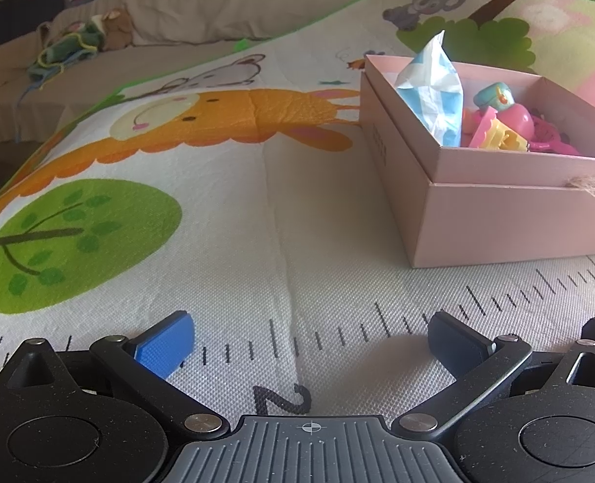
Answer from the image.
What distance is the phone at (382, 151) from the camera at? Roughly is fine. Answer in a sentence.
No phone in view, so I can't say.
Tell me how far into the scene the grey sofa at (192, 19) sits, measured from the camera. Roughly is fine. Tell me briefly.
About 120 centimetres from the camera.
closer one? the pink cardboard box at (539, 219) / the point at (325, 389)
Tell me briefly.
The point at (325, 389), it seems.
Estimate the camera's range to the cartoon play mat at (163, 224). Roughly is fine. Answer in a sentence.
Its depth is about 22 centimetres.
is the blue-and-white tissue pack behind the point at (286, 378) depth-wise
Yes.
